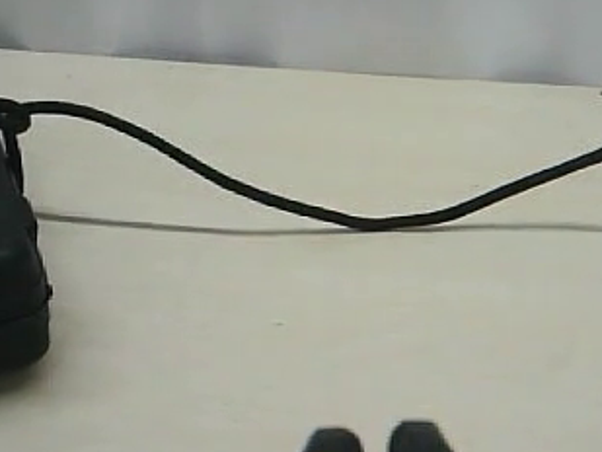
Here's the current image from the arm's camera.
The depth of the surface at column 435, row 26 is 71.6 centimeters.
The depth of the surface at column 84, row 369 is 42.4 centimeters.
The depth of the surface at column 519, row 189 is 56.0 centimeters.
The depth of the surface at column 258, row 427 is 39.5 centimeters.
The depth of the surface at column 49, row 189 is 56.2 centimeters.
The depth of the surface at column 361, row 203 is 56.4 centimeters.
